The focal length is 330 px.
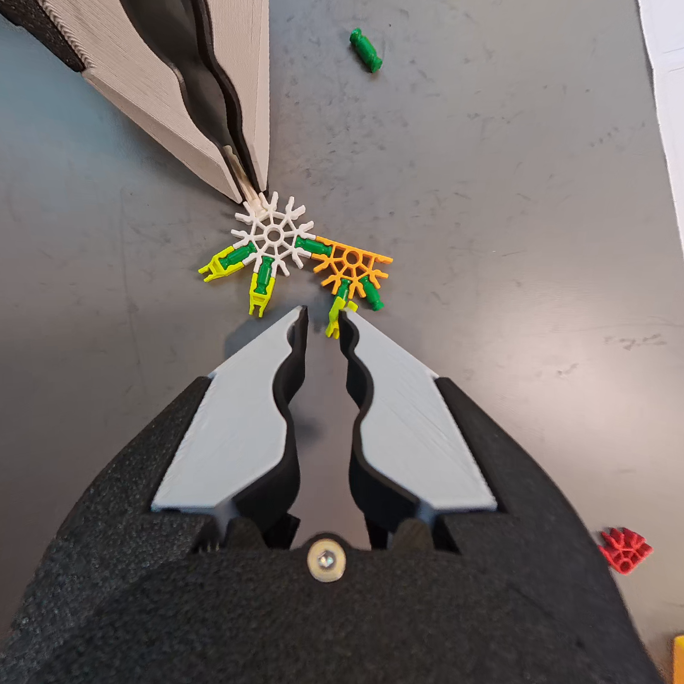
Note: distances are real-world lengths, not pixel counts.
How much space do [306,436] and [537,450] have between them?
0.126 metres

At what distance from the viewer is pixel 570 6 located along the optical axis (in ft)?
0.569

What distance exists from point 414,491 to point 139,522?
5.2cm

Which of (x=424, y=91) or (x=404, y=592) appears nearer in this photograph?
(x=404, y=592)

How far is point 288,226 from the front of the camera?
0.523 feet

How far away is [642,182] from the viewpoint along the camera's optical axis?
0.609 ft

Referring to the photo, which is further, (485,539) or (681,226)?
(681,226)

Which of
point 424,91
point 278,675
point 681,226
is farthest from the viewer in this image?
point 681,226

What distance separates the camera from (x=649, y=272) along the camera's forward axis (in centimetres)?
19.0

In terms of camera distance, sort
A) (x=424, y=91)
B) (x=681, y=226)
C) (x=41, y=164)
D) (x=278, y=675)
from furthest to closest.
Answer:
(x=681, y=226), (x=424, y=91), (x=41, y=164), (x=278, y=675)

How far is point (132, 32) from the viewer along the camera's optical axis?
0.317 ft

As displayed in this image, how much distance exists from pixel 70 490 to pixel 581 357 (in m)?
0.267

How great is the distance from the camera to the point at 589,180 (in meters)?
0.181

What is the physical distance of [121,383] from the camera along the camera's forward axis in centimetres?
15.1

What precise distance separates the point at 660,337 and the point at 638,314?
0.019m

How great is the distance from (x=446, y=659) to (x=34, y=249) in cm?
19.8

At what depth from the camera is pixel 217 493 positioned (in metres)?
0.063

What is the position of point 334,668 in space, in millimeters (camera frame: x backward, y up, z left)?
(-41, -41, 1)

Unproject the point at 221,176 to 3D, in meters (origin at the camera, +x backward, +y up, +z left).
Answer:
(-0.135, 0.067, 0.050)

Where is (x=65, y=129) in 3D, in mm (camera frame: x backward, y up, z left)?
(-141, 93, 122)

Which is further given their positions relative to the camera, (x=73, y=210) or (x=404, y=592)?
(x=73, y=210)

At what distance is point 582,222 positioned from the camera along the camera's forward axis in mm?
182

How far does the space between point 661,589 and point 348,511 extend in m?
0.194
